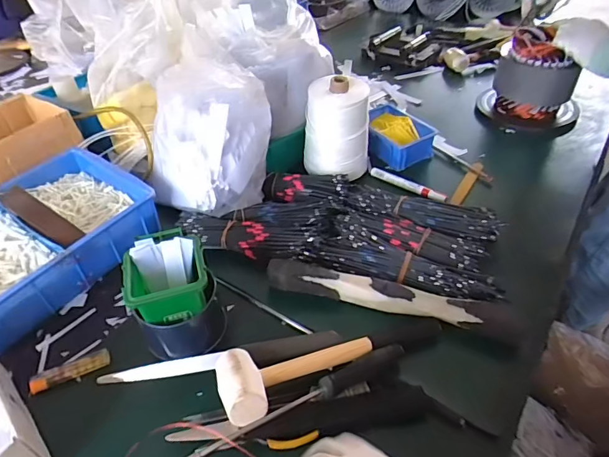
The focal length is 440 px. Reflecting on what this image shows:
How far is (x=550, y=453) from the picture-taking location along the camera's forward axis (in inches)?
34.92

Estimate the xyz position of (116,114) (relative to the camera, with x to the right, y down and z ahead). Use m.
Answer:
(-0.331, -0.202, 0.779)

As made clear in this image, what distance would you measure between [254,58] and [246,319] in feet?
1.315

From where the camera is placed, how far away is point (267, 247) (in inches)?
24.40

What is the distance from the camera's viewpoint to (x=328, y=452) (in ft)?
1.081

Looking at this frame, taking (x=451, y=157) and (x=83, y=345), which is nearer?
(x=83, y=345)

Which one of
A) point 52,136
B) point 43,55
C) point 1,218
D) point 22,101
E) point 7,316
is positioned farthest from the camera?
point 43,55

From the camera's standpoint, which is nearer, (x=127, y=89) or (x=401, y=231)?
(x=401, y=231)

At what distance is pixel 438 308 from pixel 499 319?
70 millimetres

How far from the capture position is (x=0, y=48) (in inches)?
54.74

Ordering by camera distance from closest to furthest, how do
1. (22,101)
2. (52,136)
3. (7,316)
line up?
(7,316), (52,136), (22,101)

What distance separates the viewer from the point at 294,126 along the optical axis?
0.765 metres

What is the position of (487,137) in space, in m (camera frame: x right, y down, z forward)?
(0.396, -0.197, 0.954)

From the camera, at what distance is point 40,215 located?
59.0 cm

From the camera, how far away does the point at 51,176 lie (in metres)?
0.710

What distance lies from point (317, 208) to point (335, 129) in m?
0.140

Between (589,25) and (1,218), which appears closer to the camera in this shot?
(1,218)

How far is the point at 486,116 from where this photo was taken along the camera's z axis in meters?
0.959

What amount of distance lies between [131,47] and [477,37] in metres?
0.977

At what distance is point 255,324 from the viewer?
1.890 feet

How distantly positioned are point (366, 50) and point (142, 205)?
842mm

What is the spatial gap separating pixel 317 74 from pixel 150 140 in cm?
30.0

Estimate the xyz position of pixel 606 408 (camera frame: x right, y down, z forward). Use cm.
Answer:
(59.0, 35.2, 86.2)
